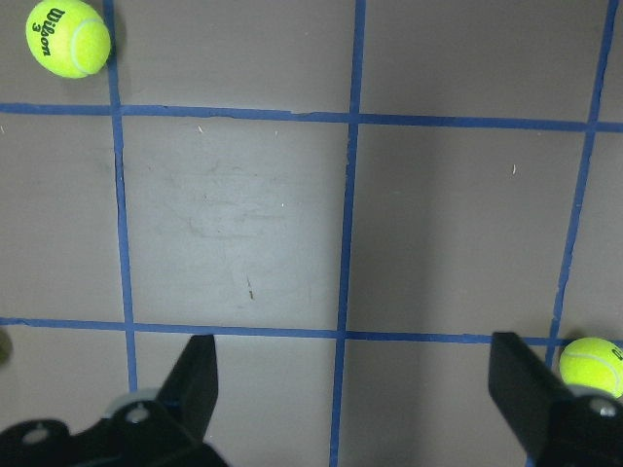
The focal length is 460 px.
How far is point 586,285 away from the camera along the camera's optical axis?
1.639 ft

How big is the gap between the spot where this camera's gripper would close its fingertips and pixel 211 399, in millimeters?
50

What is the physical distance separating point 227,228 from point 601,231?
1.309 feet

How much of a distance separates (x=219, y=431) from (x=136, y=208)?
0.928 ft

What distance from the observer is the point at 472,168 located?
46.9 centimetres

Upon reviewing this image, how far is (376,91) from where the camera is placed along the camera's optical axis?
0.45 metres

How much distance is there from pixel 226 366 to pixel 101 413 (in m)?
0.17

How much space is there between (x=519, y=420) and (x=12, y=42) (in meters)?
0.53

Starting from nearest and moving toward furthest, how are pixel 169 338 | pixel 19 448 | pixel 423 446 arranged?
pixel 19 448
pixel 169 338
pixel 423 446

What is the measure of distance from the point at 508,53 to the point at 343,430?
45.3 centimetres

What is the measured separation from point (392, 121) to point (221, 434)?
1.360 ft

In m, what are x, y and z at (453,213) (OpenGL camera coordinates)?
(0.141, 0.020, -0.481)

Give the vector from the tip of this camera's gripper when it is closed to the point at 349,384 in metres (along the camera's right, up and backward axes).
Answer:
(0.024, -0.140, -0.372)

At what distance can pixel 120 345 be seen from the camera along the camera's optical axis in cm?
52.1

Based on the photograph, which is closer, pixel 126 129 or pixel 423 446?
pixel 126 129

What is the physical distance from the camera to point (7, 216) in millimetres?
484

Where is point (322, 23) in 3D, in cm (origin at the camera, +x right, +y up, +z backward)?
(0.3, 20.0, -43.6)

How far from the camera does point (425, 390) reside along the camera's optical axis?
0.53 metres

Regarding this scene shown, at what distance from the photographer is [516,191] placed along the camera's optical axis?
47.5 centimetres

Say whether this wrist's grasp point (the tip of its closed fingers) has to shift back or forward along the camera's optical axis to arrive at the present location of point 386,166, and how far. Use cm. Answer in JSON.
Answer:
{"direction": "forward", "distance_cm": 31.0}

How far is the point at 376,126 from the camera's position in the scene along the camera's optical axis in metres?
0.46

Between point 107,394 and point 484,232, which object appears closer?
point 484,232

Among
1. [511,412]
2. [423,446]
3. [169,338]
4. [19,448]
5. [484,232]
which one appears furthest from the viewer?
[423,446]

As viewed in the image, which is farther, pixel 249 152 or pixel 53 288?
pixel 53 288

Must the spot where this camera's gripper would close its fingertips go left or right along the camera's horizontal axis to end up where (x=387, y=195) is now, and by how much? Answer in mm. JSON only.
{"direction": "right", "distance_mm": 60}

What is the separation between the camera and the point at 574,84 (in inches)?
17.65

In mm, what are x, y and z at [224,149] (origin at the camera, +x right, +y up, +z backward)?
(-97, 85, -466)
